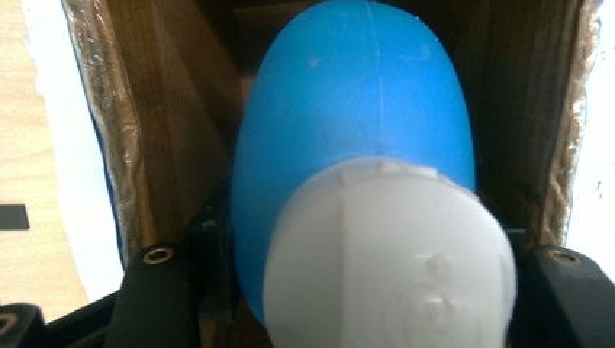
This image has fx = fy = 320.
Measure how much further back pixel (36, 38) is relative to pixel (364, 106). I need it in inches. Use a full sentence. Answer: Along the depth axis, pixel (36, 38) lies beyond pixel (364, 106) by 5.8 inches.
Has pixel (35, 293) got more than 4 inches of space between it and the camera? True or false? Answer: true
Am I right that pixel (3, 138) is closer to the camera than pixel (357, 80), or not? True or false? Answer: false
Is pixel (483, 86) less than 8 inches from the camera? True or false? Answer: true
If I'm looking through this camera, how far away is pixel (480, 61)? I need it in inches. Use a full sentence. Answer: Relative to the camera, pixel (480, 61) sits at a depth of 3.3 inches.
